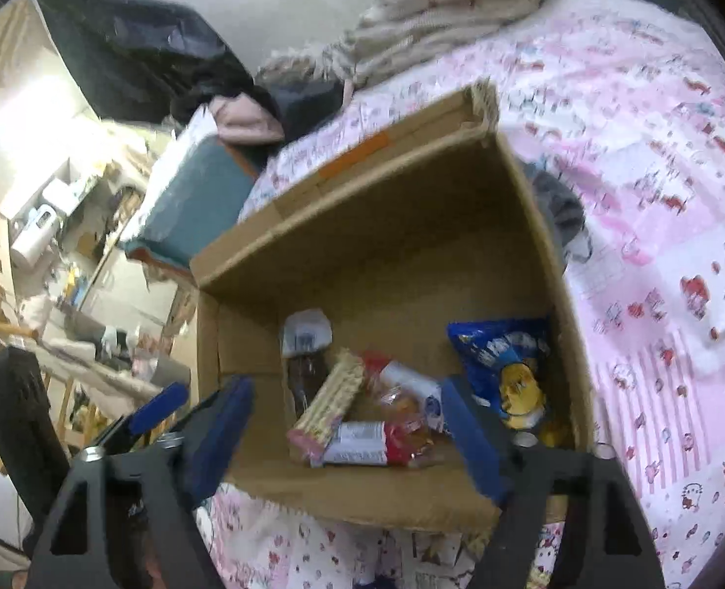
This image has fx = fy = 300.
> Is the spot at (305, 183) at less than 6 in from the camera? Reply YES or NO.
NO
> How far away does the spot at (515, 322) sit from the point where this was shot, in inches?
I'd estimate 7.0 in.
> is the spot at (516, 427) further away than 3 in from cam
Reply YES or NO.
YES
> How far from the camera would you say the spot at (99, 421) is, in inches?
About 48.1 in.
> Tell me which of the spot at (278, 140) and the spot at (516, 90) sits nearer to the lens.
The spot at (516, 90), it seems.
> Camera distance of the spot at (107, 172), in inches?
Close to 78.8 in.
